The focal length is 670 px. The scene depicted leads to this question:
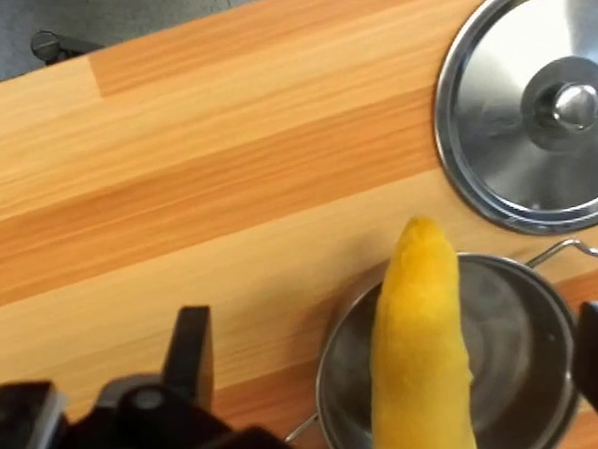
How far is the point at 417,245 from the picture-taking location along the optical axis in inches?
8.77

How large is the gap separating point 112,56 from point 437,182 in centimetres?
12.8

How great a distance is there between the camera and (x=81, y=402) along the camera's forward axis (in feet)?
0.86

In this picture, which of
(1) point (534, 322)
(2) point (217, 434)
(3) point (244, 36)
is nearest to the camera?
(2) point (217, 434)

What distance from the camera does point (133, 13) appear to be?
2.544ft

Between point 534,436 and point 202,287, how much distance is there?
144mm

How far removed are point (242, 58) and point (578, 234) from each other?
149 mm

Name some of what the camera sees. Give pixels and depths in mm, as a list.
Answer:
- bench [156, 216]: 251 mm
- pot [508, 349]: 268 mm

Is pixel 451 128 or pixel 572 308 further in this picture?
pixel 572 308

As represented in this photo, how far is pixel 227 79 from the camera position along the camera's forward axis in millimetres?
243

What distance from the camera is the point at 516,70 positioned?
0.826 feet

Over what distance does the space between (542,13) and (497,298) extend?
0.351 ft

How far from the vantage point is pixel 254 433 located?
98 millimetres

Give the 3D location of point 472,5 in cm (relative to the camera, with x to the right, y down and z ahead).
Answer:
(6.3, -7.9, 24.8)

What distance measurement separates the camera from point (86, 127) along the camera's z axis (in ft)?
0.79

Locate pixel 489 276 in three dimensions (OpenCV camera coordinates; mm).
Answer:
(74, 20, 260)

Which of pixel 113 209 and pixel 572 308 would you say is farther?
pixel 572 308

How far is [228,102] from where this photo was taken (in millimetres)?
245
